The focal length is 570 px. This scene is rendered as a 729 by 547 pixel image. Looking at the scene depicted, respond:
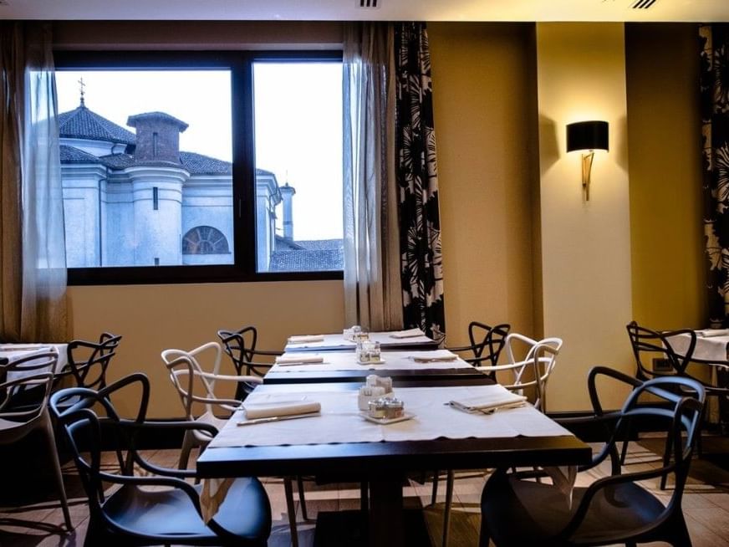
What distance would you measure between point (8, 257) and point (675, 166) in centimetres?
475

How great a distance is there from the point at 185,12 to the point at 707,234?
3.89 m

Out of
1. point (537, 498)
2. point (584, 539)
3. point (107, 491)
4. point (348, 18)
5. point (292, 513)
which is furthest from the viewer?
point (348, 18)

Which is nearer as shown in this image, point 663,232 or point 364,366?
point 364,366

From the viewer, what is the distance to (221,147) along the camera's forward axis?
4.10 metres

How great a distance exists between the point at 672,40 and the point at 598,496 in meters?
3.87

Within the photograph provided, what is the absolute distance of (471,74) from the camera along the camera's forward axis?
412 centimetres

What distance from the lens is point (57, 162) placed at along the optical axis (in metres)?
3.82

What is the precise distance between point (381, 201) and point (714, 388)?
2250 mm

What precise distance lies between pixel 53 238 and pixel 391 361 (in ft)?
8.70

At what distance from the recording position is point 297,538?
2.27m

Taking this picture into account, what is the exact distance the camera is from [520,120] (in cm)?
413

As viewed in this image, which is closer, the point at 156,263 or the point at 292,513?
the point at 292,513

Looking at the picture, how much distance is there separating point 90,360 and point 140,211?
1453 millimetres

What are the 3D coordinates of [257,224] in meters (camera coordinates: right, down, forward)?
(-0.78, -0.36, 4.13)

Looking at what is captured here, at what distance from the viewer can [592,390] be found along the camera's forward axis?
1913 millimetres

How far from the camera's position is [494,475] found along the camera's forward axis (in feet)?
5.60

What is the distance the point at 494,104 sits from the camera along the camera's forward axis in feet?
13.5

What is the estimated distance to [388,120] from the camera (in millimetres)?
3926

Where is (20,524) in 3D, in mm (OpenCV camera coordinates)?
(-1552, 1134, 2551)

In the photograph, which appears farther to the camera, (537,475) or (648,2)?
(648,2)

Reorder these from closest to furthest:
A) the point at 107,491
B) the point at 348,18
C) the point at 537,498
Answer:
the point at 537,498 → the point at 107,491 → the point at 348,18

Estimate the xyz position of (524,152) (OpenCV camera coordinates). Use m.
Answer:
(1.17, -0.88, 4.13)
